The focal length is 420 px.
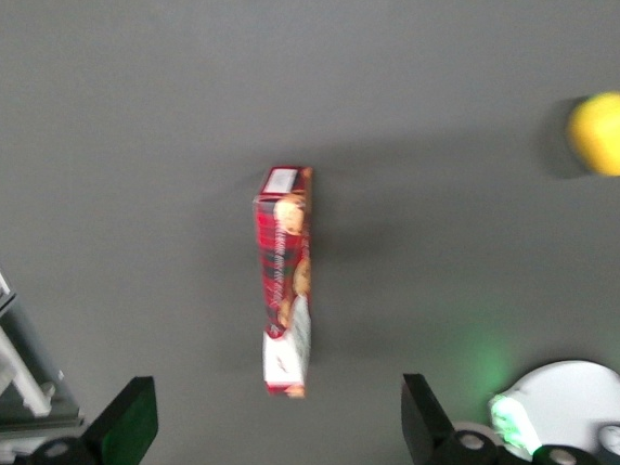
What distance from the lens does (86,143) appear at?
418mm

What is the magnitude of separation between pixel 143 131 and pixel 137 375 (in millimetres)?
336

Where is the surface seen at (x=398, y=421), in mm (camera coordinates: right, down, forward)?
(127, 271, 596)

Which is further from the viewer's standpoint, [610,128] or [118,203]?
[118,203]

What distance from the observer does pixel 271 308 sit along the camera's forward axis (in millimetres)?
401

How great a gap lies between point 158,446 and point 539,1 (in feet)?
2.367

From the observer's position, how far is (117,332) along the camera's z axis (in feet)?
1.729

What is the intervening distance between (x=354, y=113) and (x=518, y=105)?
0.154 m

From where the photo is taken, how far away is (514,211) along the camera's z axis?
17.63 inches

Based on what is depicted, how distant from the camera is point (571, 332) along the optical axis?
20.61 inches

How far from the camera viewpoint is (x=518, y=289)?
49.4 cm

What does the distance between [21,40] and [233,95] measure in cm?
19.3

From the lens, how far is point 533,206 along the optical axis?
17.52 inches

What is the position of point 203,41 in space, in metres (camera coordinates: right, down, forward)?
(-0.094, -0.168, 0.373)

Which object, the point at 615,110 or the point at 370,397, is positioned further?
the point at 370,397

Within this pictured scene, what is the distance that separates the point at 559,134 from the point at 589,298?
0.709 ft

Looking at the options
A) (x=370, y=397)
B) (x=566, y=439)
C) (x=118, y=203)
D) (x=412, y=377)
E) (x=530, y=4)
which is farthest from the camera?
(x=370, y=397)

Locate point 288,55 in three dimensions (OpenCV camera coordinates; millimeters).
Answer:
(-19, -158, 378)

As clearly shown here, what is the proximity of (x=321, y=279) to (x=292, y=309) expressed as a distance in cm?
7.7

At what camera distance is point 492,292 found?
49.6 centimetres

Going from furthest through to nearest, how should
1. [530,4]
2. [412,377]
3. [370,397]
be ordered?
[370,397]
[530,4]
[412,377]

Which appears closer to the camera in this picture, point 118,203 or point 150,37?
point 150,37

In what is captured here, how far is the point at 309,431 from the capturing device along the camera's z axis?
60.8 cm
